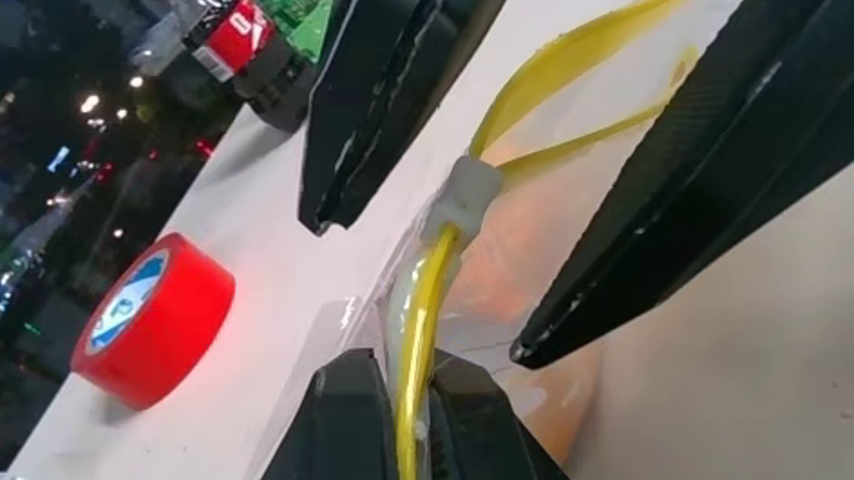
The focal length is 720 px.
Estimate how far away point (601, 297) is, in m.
0.078
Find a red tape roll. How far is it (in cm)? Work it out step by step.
Location: (160, 317)
Edges: (108, 391), (203, 254)
Size in pixels = sqrt((203 - 108)^2 + (391 - 254)^2) = 167 px
Physical size ≈ 10.0 cm
Distance from the camera = focal length * physical size / size in pixels = 720 * 10.0 / 167 = 43.1 cm
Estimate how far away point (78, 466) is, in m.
0.453
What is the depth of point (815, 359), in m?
0.145
